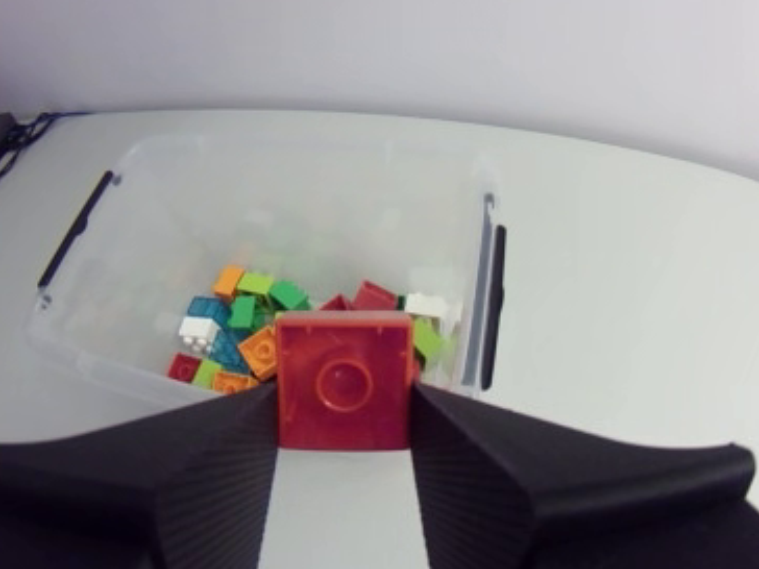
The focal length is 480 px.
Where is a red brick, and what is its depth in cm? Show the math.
Location: (345, 365)
Endpoints: (276, 380), (418, 380)
Size in the image = 418 - 276 = 142 px
Physical size ~ 3.3 cm
Distance from the camera = focal length * physical size / size in the image = 480 * 3.3 / 142 = 11.2 cm
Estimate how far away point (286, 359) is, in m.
0.109
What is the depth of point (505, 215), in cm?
46.8
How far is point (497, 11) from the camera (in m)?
0.432
